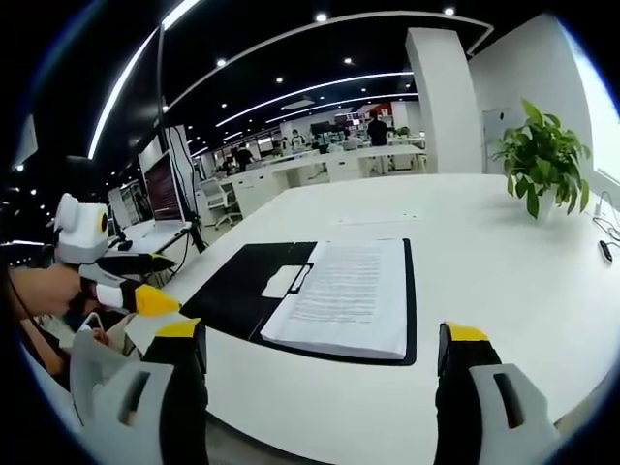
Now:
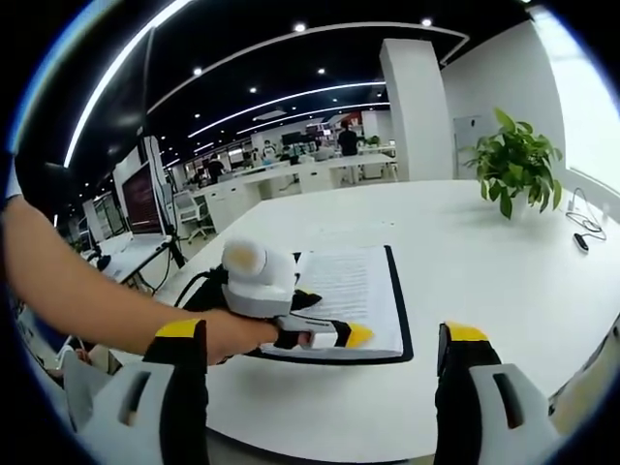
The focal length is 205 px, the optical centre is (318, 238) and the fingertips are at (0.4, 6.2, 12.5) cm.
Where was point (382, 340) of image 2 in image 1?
[385, 340]
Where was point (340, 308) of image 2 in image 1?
[348, 301]
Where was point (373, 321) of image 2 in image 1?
[379, 318]
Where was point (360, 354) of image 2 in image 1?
[360, 352]
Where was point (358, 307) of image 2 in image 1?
[367, 302]
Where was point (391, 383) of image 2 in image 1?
[392, 383]
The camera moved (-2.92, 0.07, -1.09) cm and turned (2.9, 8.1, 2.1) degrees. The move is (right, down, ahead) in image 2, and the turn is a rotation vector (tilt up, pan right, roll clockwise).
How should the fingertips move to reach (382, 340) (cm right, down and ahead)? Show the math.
In image 1: (385, 340)
Lens distortion: large, but it mostly cancels out here
Without the rotation = (385, 340) rotated by (-2.9, -8.1, -2.1) degrees = (359, 347)
Shift in x = 359 - 382 = -23 px
Pixels from centre = 359 - 318 = 41 px
Depth = (focal length * move right - pixels from centre * move ahead) / shift = (205 * (-2.92) - 41 * (-1.09)) / (-23) = (-598.6 - (-44.69)) / (-23) = -553.91 / (-23) = 24.1 cm
Right of the camera ≈ 8.6 cm
Down from the camera ≈ 13.7 cm
From the fingertips = (right, down, depth) - fingertips = (8.6, 13.7, 24.1) - (0.4, 6.2, 12.5) = (8.2, 7.5, 11.6) cm
If I closed now, would that point be between the fingertips? no
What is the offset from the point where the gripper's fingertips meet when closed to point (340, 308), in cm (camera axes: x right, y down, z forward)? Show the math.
In image 1: (348, 301)
Lens distortion: small
Without the rotation = (348, 301) rotated by (-2.9, -8.1, -2.1) degrees = (322, 311)
Shift in x = 322 - 340 = -18 px
Pixels from centre = 322 - 318 = 4 px
Depth = (focal length * move right - pixels from centre * move ahead) / shift = (205 * (-2.92) - 4 * (-1.09)) / (-18) = (-598.6 - (-4.36)) / (-18) = -594.24 / (-18) = 33.0 cm
Right of the camera ≈ 3.8 cm
Down from the camera ≈ 11.9 cm
From the fingertips = (right, down, depth) - fingertips = (3.8, 11.9, 33.0) - (0.4, 6.2, 12.5) = (3.4, 5.7, 20.5) cm
If I closed now, would that point be between the fingertips? no
